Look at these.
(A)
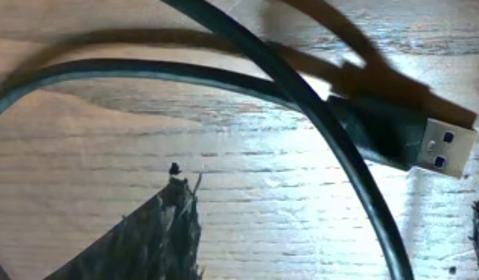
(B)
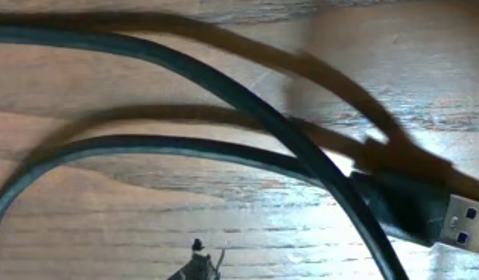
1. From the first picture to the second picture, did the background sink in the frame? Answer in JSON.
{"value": "yes"}
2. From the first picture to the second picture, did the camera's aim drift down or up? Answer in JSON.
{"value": "up"}
